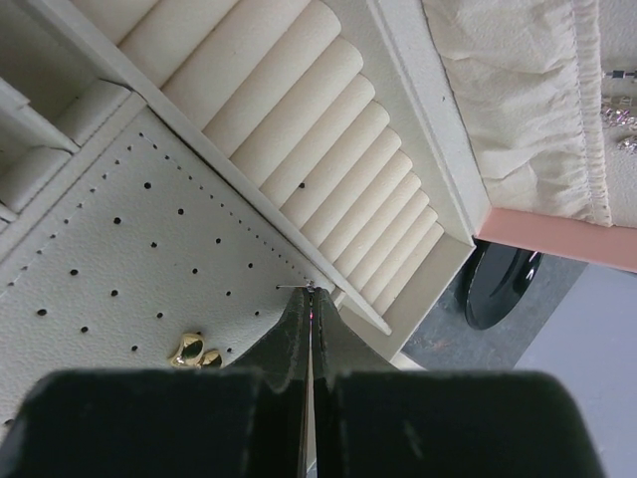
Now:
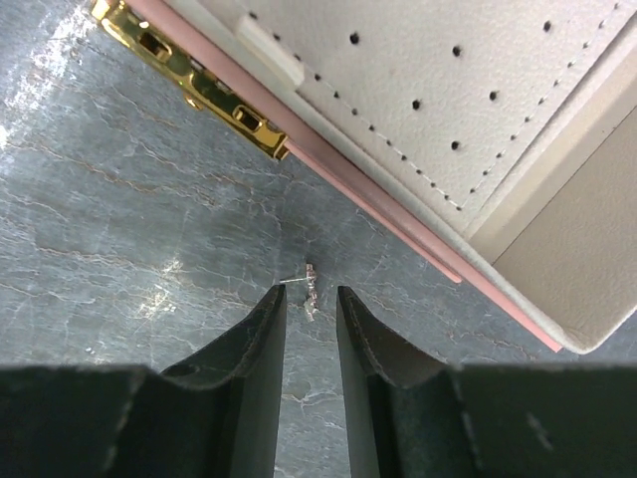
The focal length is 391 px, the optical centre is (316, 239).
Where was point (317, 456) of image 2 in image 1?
out of view
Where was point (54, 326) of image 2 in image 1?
out of view
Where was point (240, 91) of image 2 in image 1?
out of view
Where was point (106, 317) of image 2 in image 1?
out of view
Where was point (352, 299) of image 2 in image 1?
on the gripper
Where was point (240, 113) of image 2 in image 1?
out of view
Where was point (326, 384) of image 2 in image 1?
out of view
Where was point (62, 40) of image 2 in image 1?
out of view
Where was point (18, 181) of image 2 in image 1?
out of view
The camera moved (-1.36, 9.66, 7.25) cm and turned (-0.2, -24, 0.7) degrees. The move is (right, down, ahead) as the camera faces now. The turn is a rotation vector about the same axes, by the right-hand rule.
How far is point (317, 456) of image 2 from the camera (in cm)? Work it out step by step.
Same point in image 1: out of view, so can't triangulate
Estimated depth ~ 21.3 cm
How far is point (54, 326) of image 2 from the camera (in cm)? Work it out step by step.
Same point in image 1: out of view, so can't triangulate
Estimated depth ~ 14.9 cm
